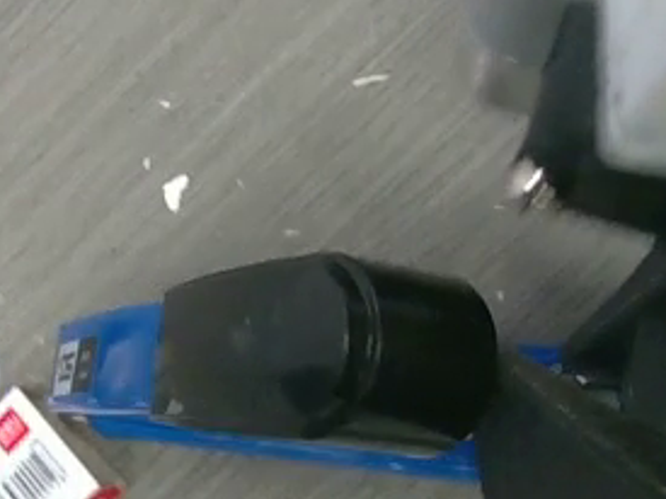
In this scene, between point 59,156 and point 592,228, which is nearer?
point 592,228

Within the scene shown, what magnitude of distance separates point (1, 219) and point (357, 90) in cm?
11.5

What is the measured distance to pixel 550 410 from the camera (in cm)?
11.9

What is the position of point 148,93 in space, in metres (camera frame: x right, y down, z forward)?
(-0.056, -0.047, 0.283)

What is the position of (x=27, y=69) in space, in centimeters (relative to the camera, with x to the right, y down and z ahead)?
(-9.6, -5.7, 29.0)

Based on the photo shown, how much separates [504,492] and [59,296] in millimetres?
177

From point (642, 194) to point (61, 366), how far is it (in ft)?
0.680

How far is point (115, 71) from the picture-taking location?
0.936ft

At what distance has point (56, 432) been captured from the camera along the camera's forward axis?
25.7cm

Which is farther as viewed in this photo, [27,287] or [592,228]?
[27,287]

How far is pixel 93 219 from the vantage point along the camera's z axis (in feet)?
0.918

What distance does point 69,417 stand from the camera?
0.268 meters

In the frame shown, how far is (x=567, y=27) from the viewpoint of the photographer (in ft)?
0.254

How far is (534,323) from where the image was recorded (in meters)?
0.256

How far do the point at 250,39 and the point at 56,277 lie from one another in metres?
0.091

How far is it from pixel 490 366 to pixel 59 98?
0.195 meters

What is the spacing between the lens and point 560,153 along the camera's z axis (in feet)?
0.267

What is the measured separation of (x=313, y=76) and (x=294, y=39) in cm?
1.3

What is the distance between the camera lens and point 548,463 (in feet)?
0.388

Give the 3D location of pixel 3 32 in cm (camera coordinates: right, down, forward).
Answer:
(-10.5, -6.9, 29.4)
